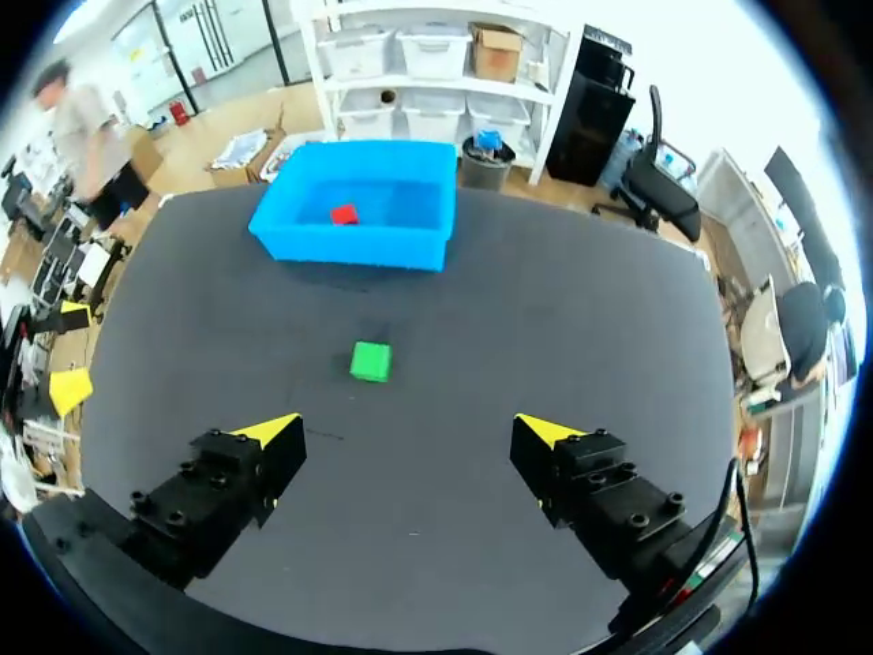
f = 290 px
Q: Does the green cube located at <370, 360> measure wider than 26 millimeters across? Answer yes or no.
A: Yes
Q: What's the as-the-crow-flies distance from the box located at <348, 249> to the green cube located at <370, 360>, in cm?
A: 12.5 centimeters
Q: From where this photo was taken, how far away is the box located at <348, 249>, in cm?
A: 29.9 centimeters
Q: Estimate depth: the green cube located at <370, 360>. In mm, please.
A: 255 millimeters
